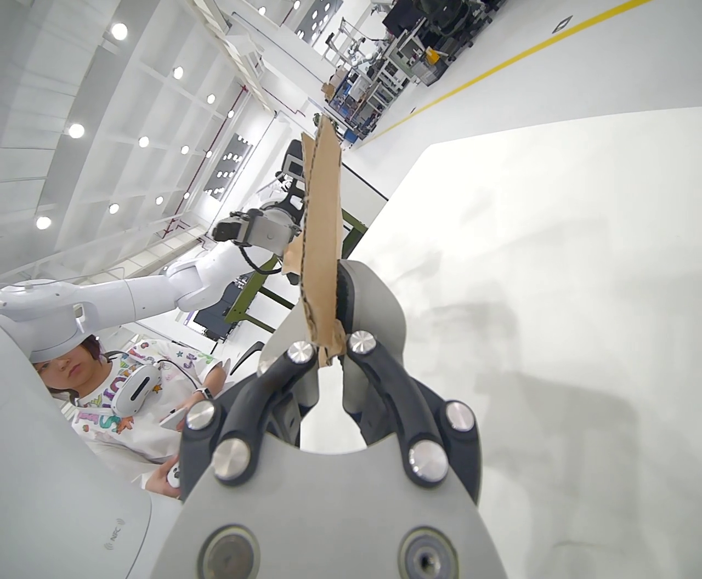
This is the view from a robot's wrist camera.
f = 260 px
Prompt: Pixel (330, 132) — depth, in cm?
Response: It's 9.9 cm away.

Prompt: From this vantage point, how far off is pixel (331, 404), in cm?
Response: Approximately 42.4 cm.

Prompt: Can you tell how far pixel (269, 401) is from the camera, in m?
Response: About 0.072 m.

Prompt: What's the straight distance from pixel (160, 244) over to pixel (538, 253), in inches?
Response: 265.3 in or so.

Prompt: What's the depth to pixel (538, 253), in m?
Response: Close to 0.241 m.

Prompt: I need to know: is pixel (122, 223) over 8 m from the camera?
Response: no

